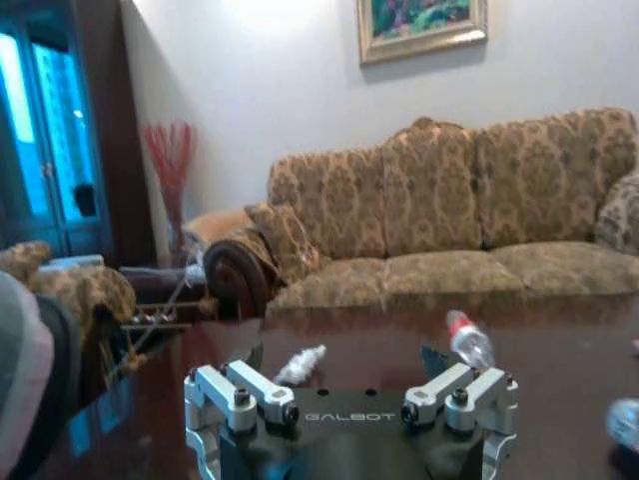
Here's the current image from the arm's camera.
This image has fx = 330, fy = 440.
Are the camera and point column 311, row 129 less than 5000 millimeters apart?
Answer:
yes
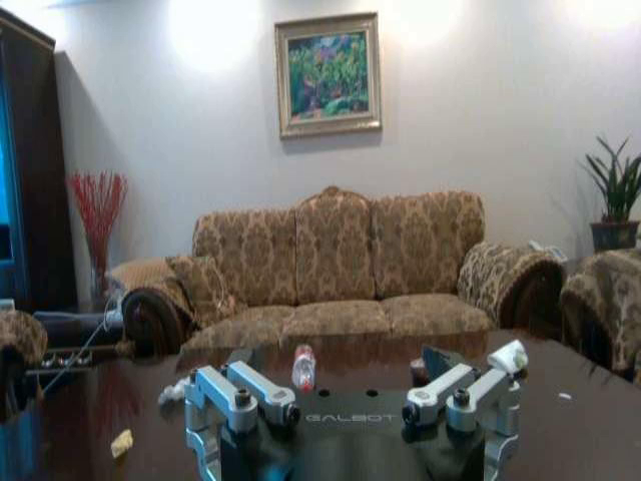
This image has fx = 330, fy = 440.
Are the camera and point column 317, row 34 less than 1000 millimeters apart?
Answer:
no
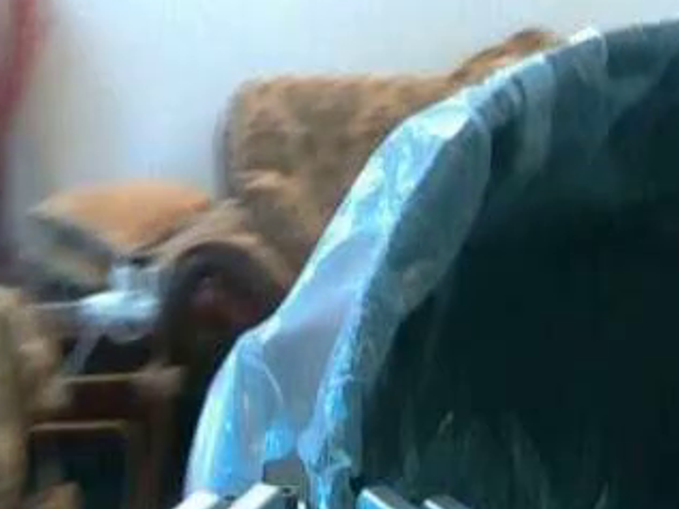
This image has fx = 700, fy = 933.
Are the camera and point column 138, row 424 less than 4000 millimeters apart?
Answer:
yes
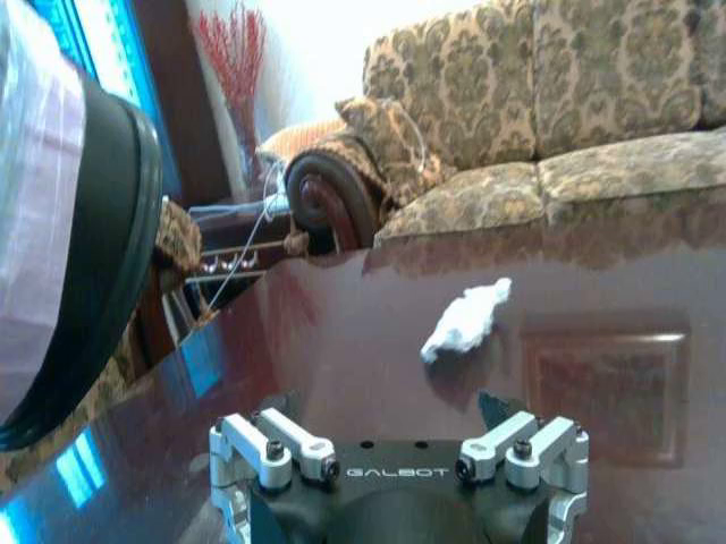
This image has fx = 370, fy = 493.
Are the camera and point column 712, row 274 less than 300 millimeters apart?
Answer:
no
